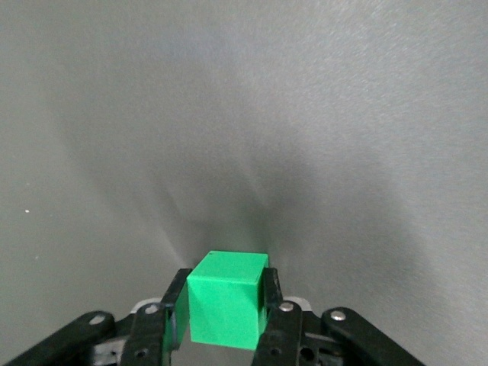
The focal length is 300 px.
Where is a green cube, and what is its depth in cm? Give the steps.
Position in the image: (227, 300)
Endpoints: (224, 346), (228, 252)
Size in the image = √((228 − 224)² + (346 − 252)²) = 94 px
True size ≈ 4.6 cm
Distance from the camera = focal length × true size ÷ size in the image = 300 × 4.6 ÷ 94 = 14.7 cm
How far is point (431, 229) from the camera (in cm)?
13.8
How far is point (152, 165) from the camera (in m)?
0.17
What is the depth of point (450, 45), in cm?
12.5
